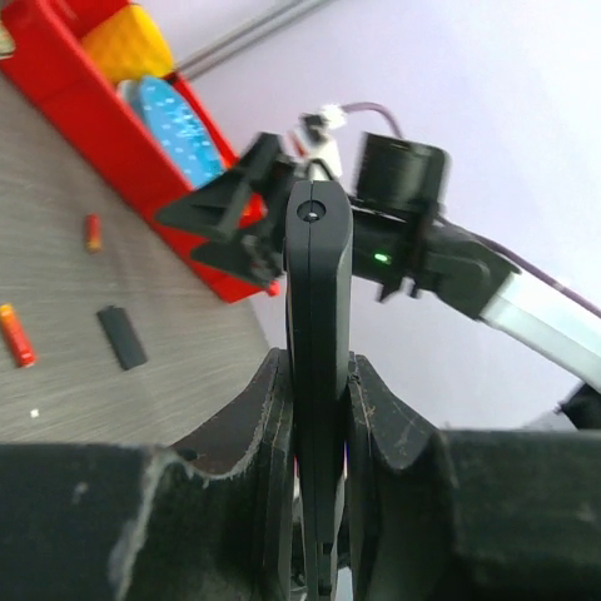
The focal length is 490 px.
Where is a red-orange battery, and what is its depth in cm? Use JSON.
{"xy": [19, 343], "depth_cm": 32.0}
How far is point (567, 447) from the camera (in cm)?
3.5
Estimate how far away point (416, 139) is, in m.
0.837
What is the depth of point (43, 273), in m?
0.383
